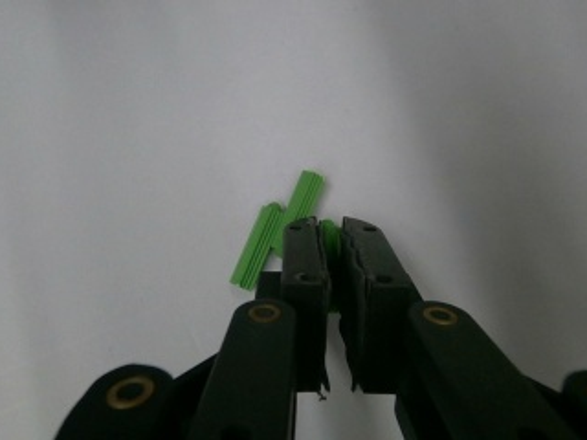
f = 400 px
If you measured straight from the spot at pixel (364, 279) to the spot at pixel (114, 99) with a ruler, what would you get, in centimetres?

About 10.4 cm, straight-line.

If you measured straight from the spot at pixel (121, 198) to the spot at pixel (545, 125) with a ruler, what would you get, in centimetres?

About 12.7 cm, straight-line.

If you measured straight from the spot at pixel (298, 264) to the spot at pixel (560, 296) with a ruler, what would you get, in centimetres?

About 7.6 cm, straight-line.

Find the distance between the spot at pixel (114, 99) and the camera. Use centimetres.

12.8 cm, roughly.

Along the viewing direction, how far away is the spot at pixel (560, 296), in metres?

It's 0.105 m away.

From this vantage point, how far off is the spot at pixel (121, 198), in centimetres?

The spot at pixel (121, 198) sits about 12.1 cm away.

